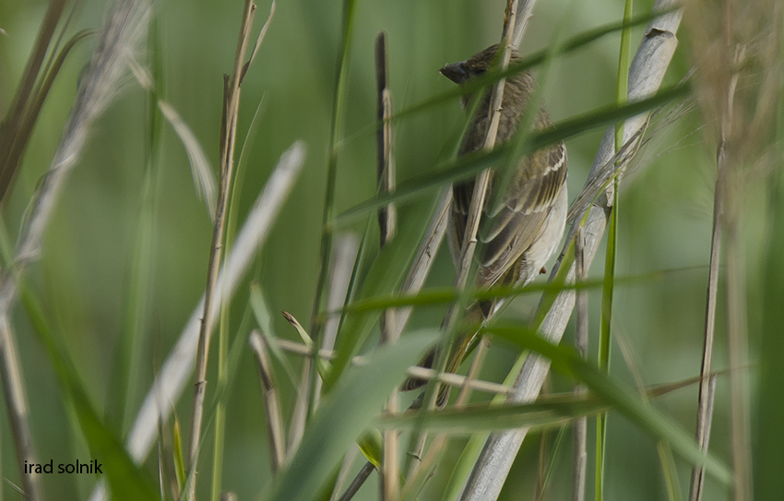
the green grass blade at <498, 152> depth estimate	13.7 inches
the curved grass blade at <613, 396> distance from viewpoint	11.9 inches
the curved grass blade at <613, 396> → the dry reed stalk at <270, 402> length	6.6 inches
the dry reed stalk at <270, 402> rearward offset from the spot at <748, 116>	2.8 inches
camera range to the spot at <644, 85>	21.1 inches
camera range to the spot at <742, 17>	13.0 inches
